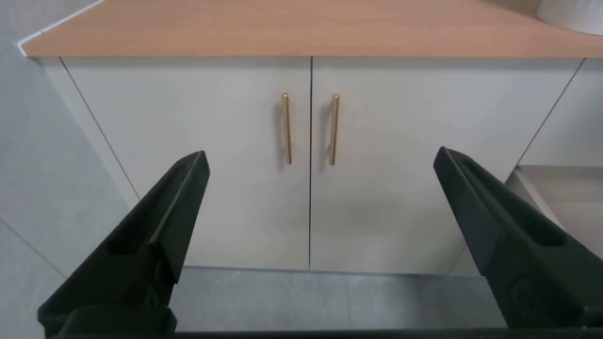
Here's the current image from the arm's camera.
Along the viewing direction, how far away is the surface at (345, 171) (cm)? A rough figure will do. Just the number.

59

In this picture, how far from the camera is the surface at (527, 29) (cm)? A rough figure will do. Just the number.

45

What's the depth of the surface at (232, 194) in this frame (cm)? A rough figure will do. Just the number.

65

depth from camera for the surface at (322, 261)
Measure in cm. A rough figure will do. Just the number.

84

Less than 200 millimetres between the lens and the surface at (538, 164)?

No.

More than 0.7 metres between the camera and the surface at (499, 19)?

No.

